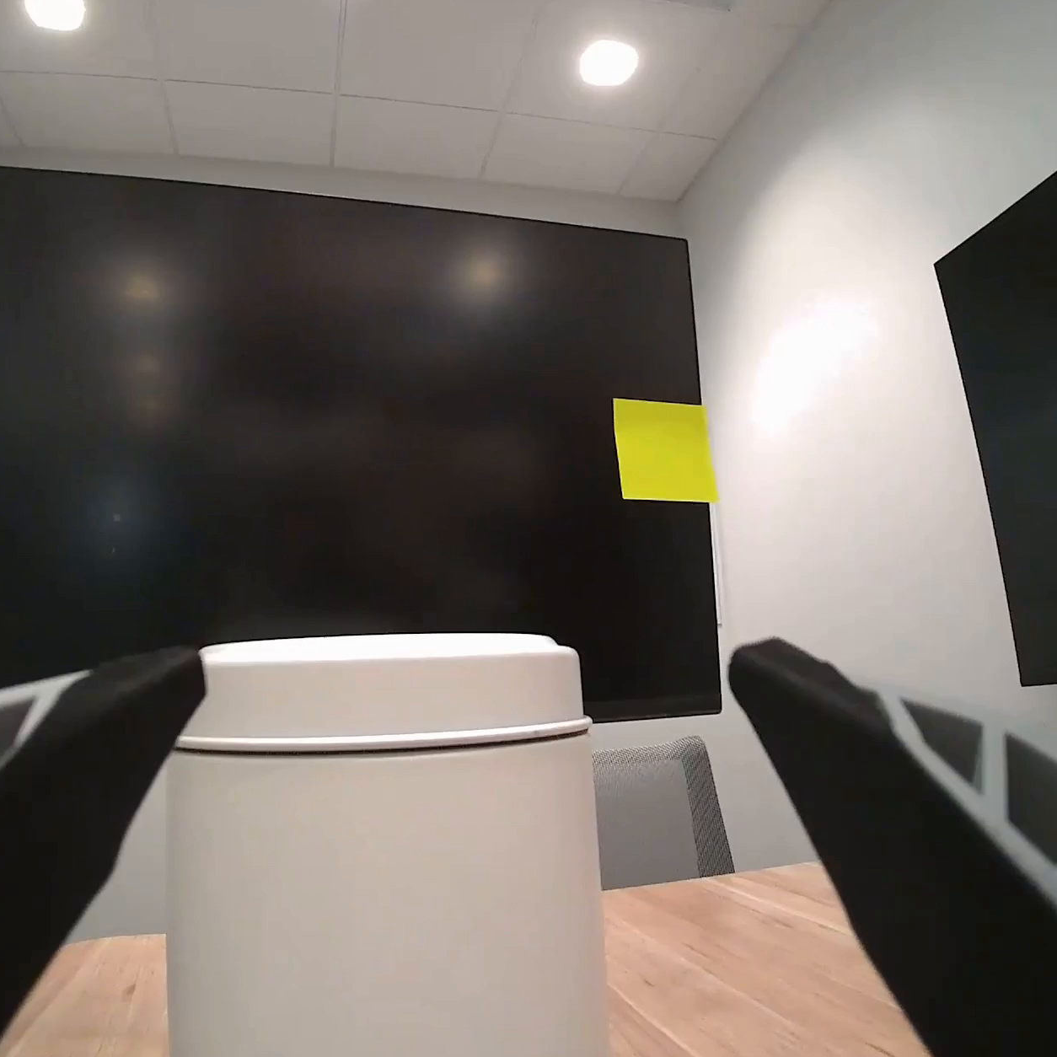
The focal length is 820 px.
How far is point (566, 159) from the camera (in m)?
3.270
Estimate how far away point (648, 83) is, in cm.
285.7
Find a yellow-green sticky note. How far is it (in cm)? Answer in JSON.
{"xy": [667, 453], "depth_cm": 58.9}
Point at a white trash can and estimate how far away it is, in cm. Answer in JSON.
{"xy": [383, 958], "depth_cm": 24.0}
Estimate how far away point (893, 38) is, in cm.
212.2
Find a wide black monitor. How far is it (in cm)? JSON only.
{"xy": [100, 453], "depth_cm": 48.4}
